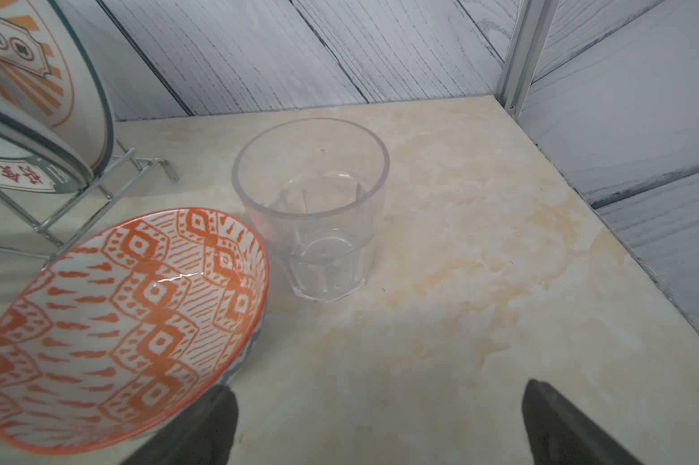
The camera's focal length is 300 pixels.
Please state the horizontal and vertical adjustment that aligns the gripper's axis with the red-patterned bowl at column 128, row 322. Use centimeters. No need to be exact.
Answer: 15 centimeters to the left and 4 centimeters down.
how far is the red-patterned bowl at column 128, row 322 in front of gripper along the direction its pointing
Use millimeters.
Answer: 66 millimeters.
